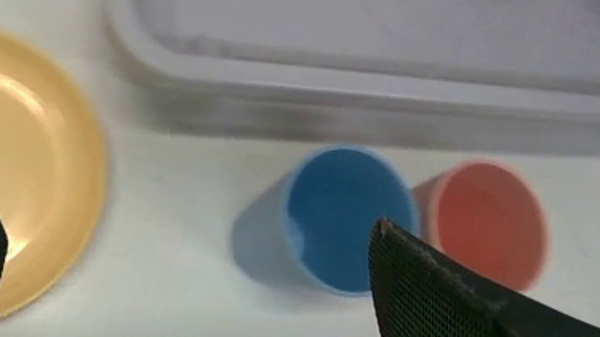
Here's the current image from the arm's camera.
Explaining to a person looking back at the camera: is the coral-red cup at (484, 218) on their left or right relative to the blue cup at (309, 225)?

Left

If someone meant to list the coral-red cup at (484, 218) and the blue cup at (309, 225) from right to left but mistakenly went left to right, which would they name first, the blue cup at (309, 225) or the coral-red cup at (484, 218)?

The blue cup

